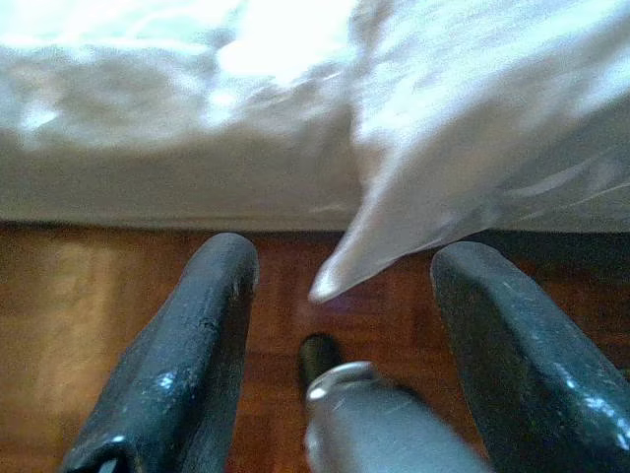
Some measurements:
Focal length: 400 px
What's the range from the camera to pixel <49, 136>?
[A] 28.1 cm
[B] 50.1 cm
A
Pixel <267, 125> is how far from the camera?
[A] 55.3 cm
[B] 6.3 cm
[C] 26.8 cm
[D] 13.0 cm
C
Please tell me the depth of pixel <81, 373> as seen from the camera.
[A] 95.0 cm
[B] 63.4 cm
B
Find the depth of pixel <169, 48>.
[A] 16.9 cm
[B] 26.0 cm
B
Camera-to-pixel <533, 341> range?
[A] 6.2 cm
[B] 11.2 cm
A
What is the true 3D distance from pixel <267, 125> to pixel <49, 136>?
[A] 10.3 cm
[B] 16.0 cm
B
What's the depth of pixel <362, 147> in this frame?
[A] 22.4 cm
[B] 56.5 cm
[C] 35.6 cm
A
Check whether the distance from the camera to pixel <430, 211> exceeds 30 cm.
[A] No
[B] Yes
A
